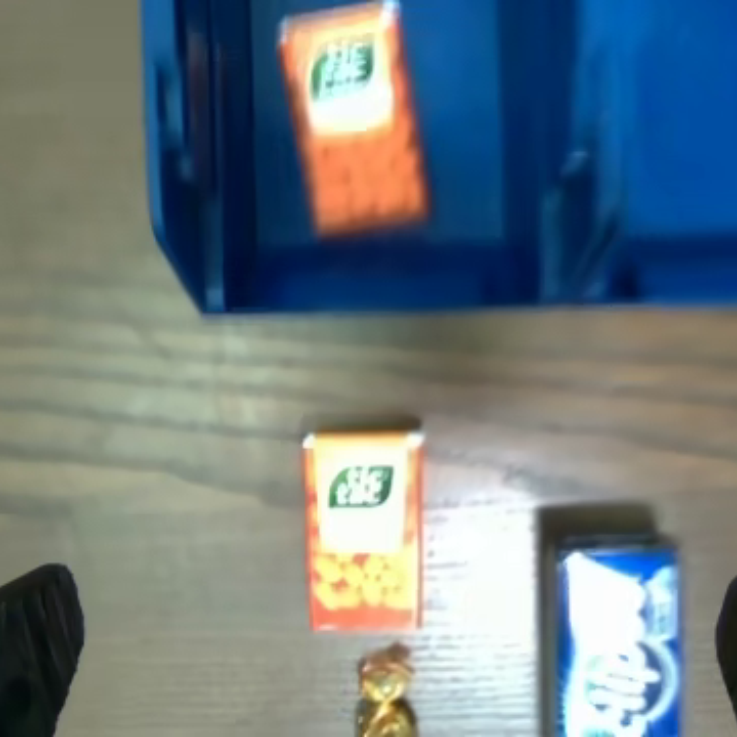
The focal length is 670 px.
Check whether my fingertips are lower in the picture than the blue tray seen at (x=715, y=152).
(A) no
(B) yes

(B) yes

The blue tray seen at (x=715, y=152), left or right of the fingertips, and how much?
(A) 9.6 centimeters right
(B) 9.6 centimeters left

(A) 9.6 centimeters right

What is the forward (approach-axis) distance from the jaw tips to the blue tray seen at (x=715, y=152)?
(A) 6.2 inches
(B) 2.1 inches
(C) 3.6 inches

(A) 6.2 inches

